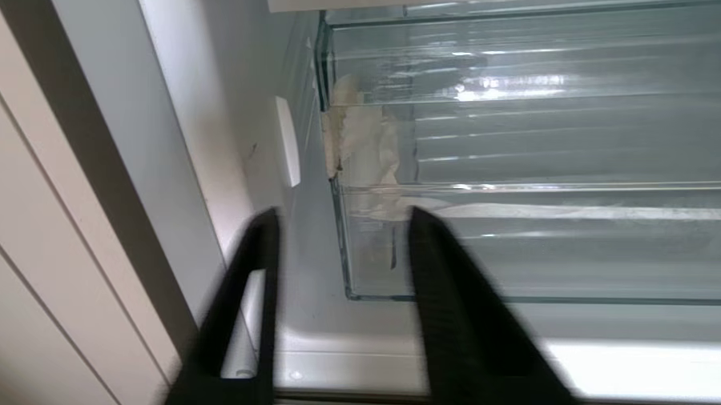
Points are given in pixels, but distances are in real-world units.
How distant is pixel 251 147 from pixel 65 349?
0.23 metres

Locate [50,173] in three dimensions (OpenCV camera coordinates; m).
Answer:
(-0.138, -0.013, 0.217)

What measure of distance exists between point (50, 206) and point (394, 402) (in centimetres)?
21.1

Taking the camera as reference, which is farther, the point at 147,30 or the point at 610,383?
the point at 610,383

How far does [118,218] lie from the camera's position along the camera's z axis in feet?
0.79

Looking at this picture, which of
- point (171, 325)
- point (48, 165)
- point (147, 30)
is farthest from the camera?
point (171, 325)

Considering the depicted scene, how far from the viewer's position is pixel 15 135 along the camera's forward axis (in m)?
0.20

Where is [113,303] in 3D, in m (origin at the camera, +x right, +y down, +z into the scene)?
(-0.142, 0.058, 0.281)

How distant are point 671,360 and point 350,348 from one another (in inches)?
6.29

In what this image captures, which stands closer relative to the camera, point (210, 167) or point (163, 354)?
point (210, 167)

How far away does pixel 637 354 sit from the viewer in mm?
269

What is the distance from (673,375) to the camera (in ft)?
0.90

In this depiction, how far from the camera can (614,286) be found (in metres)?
0.28

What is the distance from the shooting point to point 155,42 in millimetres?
156

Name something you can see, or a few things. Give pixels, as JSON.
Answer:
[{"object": "fridge drawer", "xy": [572, 155]}]

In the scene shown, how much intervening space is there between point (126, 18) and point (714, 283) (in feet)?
0.97

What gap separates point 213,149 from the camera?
0.608 ft

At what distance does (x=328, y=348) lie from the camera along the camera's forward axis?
271mm
